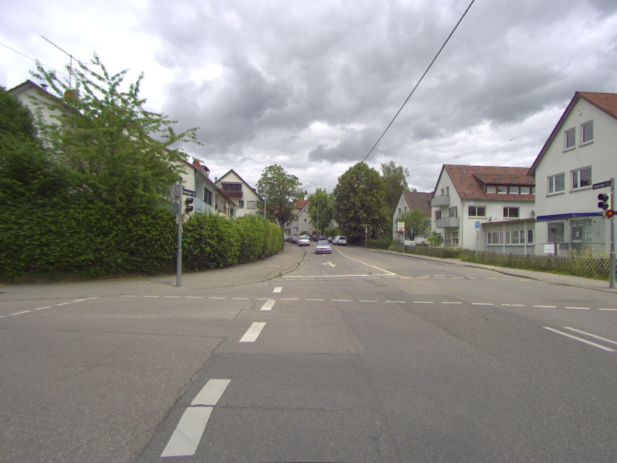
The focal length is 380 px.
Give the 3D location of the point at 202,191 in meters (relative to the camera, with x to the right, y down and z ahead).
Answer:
(-9.16, -3.34, 32.78)

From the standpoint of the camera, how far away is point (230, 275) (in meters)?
16.1

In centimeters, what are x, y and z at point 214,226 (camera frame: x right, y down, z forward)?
(-466, -22, 1881)

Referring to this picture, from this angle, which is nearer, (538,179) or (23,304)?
(23,304)

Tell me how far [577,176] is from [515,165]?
85.1 feet

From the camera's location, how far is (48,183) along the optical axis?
44.8 feet

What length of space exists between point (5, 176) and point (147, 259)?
5.58 meters

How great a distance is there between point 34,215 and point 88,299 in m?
5.48

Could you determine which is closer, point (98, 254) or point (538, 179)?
point (98, 254)

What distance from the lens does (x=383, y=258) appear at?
2569cm

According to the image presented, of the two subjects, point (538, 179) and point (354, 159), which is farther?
point (354, 159)

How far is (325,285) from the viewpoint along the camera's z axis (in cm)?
1297

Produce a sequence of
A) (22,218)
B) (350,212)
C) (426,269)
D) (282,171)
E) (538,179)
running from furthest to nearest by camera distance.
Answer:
(350,212) > (282,171) > (538,179) > (426,269) > (22,218)

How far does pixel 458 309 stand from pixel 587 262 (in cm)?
1224

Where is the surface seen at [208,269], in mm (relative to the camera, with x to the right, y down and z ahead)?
(-4891, 1761, 18460)

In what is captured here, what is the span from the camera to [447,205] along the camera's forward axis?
156 ft

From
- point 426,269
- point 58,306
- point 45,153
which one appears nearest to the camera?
point 58,306

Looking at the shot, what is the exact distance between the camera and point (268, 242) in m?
29.5

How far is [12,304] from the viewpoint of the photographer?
9.35 meters

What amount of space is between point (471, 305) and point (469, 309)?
597mm

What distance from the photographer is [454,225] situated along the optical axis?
44.9 meters

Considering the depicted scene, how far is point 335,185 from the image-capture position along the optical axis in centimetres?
7554

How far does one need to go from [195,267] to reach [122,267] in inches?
147
